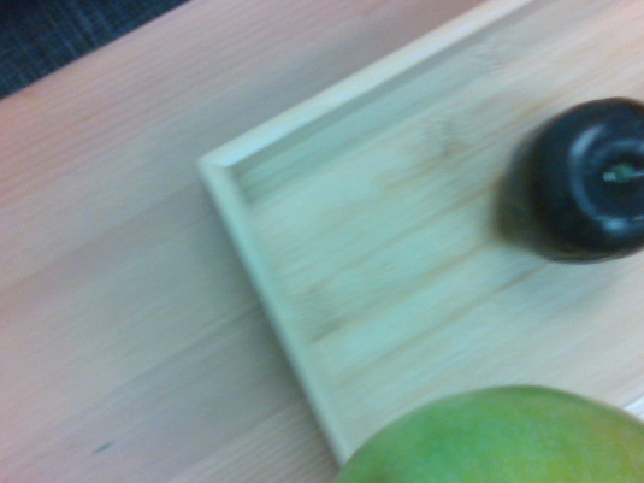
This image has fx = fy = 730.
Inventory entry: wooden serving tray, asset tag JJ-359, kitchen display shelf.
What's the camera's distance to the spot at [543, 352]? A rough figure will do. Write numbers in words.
Twenty-nine centimetres
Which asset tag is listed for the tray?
The tray's asset tag is JJ-359.
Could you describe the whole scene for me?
A shallow, light wooden tray sits at an angle on a pale wooden surface. A dark, shiny fruit rests in the tray on the right, and part of a green fruit shows at the bottom. A bit of dark fabric is visible in the top left corner.
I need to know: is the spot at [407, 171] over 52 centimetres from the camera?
No
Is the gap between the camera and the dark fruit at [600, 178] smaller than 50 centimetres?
Yes
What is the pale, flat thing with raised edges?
It is a shallow wooden tray.
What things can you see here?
A wooden tray, a dark round fruit, a green fruit, a wooden surface and some dark fabric.
